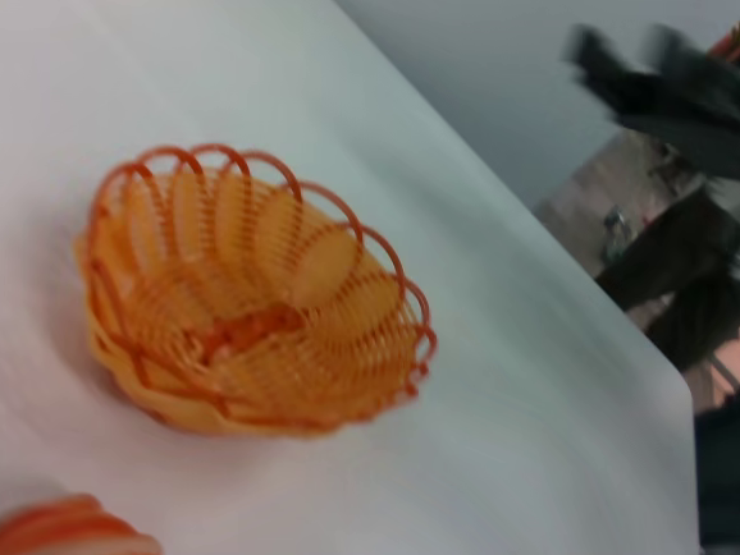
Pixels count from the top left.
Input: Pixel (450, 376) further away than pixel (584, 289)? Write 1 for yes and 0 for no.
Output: 0
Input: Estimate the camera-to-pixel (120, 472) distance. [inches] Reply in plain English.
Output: About 9.7 inches from the camera.
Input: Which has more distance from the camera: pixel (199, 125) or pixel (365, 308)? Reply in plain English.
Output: That's pixel (199, 125).
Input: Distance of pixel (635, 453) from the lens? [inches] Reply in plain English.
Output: It's 21.0 inches away.
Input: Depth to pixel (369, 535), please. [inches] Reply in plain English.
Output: 11.9 inches or so.
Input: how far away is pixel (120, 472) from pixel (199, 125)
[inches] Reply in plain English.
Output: roughly 8.9 inches
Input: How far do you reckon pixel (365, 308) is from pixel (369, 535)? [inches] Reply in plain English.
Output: 3.8 inches or so.
